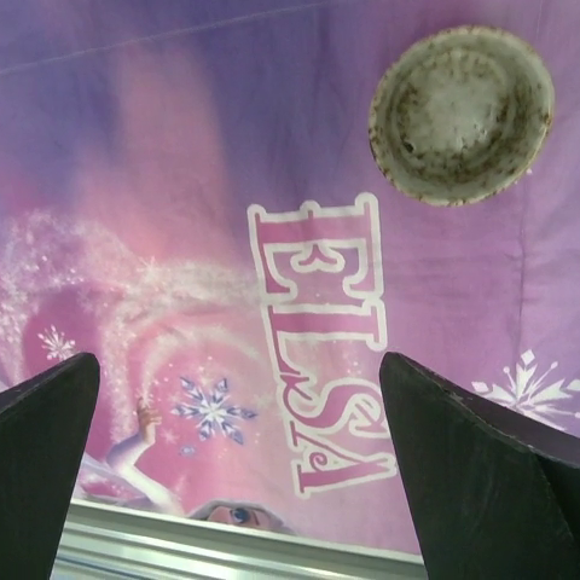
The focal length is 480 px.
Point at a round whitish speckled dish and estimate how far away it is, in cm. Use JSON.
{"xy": [460, 115], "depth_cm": 22.4}
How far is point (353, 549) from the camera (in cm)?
38.1
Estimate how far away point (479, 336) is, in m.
0.267
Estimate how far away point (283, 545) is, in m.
0.411
